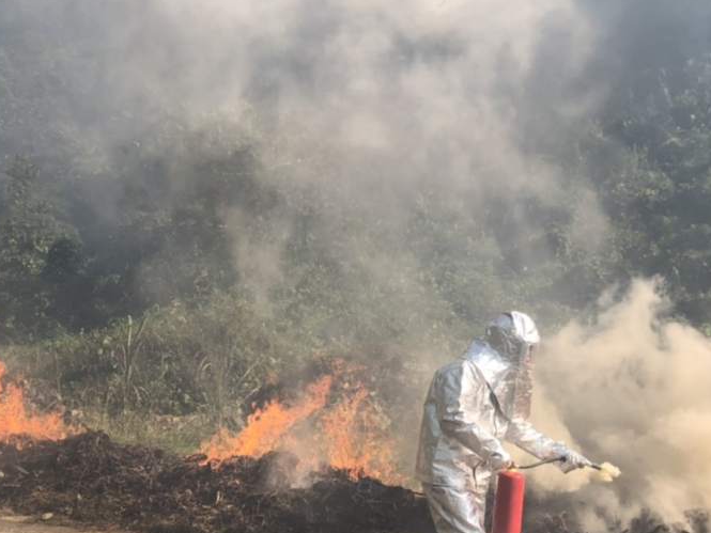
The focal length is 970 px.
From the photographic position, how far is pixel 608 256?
826 inches

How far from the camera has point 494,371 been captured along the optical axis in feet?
22.2

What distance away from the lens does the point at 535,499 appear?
8.79 m

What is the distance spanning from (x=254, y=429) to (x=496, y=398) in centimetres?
594

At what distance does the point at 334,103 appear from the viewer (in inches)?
883

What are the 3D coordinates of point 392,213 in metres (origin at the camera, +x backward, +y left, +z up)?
(-21.98, -0.80, 1.17)

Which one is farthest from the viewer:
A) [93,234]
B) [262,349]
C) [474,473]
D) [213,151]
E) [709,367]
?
[93,234]

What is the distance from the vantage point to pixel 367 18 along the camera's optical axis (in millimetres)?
22678

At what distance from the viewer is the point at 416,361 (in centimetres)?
1461

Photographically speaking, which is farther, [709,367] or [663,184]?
[663,184]

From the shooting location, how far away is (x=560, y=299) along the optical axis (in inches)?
818

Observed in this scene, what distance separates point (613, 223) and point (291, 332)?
25.5 feet

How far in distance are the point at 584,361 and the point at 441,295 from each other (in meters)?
8.82

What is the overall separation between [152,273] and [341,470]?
43.4 ft

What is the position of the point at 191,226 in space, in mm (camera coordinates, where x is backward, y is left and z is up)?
(-21242, 3611, 878)

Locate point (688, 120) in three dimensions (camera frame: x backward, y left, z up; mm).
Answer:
(-22983, -7308, 3199)

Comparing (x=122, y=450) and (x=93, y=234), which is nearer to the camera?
(x=122, y=450)

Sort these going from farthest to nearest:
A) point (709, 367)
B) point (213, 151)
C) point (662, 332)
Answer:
point (213, 151)
point (662, 332)
point (709, 367)

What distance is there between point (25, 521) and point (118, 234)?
15407mm

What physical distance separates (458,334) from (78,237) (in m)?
12.0

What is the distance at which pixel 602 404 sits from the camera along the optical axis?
1044 centimetres

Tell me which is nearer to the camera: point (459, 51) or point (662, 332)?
point (662, 332)

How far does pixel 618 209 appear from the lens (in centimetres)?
2198
